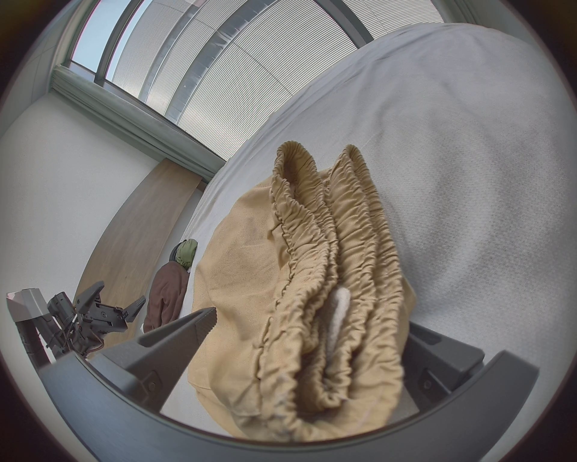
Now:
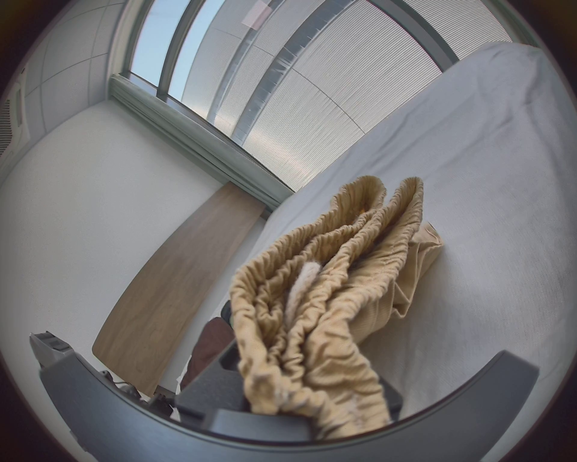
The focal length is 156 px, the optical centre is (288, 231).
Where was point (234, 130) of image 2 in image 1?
[168, 107]
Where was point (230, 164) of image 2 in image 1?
[166, 141]
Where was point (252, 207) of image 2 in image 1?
[189, 179]
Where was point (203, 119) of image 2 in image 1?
[137, 100]
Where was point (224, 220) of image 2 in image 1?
[163, 194]
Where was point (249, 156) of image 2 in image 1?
[183, 131]
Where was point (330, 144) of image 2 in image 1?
[255, 116]
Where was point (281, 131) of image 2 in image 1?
[211, 106]
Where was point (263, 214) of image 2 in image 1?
[199, 185]
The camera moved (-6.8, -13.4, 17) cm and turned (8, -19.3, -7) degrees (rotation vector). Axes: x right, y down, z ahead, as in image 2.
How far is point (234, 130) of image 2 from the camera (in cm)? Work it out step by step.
Same point in image 1: (168, 107)
Lens distortion: too large to triangulate
Depth: about 104.9 cm
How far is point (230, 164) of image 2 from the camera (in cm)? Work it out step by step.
Same point in image 1: (166, 141)
Lens distortion: too large to triangulate
Depth: about 109.1 cm
